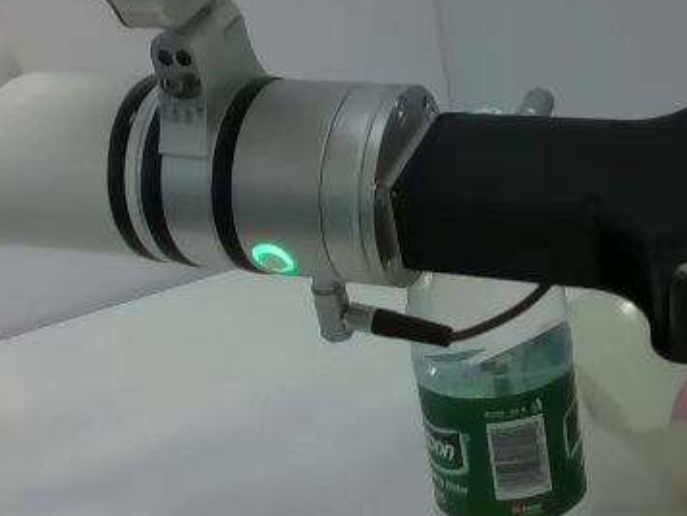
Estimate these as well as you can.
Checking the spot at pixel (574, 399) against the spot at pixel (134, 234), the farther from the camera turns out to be the spot at pixel (574, 399).
